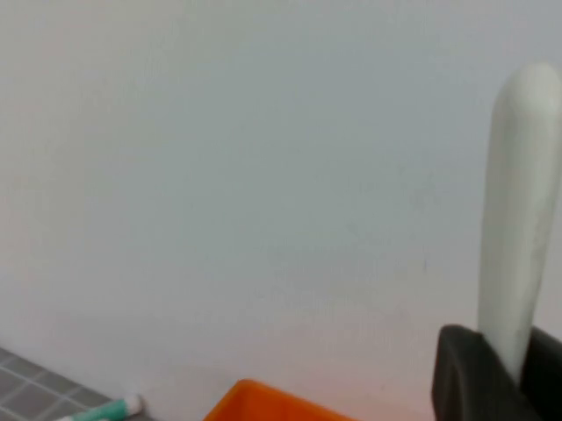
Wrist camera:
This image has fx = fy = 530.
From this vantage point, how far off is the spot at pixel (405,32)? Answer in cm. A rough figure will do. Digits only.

30

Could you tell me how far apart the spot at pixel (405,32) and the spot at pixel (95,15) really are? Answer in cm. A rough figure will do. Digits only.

23

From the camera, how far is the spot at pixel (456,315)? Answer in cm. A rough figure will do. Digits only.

34

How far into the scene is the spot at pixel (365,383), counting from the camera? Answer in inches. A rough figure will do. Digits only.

15

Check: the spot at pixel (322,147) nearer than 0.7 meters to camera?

Yes.

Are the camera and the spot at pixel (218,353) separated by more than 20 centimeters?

Yes.

